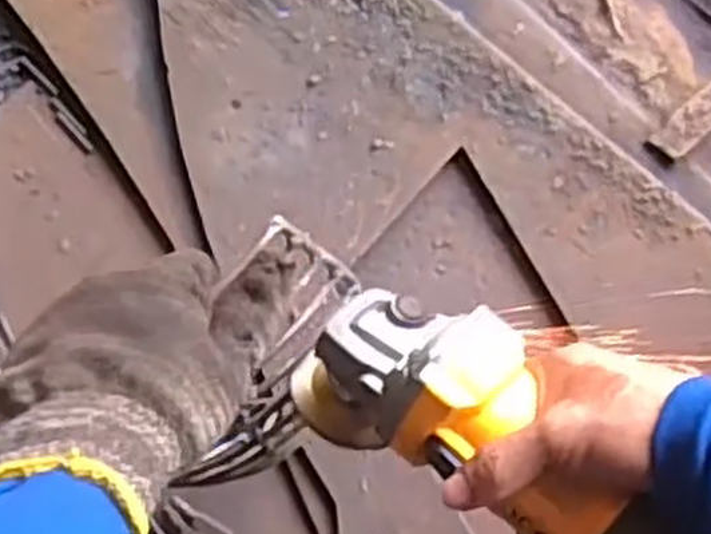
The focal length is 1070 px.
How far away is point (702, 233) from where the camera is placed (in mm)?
724

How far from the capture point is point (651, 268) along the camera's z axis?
0.725 m

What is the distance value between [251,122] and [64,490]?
1.382 ft

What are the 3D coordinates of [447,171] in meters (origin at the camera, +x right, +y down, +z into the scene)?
(0.064, -0.065, 0.751)

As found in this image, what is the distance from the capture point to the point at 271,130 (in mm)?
759

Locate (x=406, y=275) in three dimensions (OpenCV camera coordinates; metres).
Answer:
(0.036, 0.006, 0.744)

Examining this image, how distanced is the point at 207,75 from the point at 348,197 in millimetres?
135

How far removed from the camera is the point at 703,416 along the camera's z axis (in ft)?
1.406

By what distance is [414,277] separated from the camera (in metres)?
0.743

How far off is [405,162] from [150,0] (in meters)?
0.221

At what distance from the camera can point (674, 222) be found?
0.726 metres

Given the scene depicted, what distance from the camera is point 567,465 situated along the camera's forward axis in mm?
455

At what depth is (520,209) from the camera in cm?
74.2

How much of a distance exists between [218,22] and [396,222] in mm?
193

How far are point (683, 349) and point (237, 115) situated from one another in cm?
34.8

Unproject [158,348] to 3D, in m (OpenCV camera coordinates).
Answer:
(-0.083, 0.035, 0.446)

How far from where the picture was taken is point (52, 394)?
1.443 feet

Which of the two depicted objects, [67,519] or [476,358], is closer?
[67,519]

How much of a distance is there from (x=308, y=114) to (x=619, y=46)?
0.765ft
